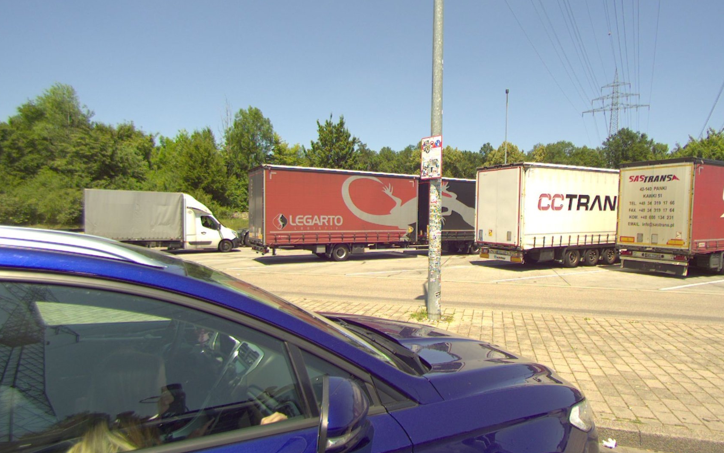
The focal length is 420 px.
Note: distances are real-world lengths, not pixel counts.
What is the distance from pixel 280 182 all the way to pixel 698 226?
15.7 metres

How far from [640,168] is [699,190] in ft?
6.40

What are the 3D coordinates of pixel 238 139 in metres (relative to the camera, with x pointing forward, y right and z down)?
(41.85, -12.03, -8.15)

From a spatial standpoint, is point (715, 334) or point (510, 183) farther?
point (510, 183)

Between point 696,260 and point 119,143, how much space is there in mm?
44288

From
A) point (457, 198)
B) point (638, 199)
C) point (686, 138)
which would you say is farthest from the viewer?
point (686, 138)

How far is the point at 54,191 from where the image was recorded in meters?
30.0

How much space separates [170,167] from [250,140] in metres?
7.62

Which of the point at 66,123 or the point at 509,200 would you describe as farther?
the point at 66,123

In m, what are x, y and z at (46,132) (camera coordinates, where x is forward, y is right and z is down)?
(42.59, -30.74, -8.78)

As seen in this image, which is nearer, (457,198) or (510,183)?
(510,183)

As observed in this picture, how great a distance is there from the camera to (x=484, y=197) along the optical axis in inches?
677

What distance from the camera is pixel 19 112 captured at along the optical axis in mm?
44577

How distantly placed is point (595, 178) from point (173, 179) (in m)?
34.4

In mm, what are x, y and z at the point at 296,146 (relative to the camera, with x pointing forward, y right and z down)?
(45571, -6948, -8226)

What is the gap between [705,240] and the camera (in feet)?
47.7

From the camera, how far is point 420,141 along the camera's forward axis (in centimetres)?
661

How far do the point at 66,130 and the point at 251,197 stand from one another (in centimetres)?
3480

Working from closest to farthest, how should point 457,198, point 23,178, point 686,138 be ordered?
point 457,198, point 686,138, point 23,178

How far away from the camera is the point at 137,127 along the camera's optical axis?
51587 millimetres

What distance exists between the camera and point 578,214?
17.2 meters

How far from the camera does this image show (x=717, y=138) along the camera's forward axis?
122ft

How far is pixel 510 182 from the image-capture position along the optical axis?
1593cm
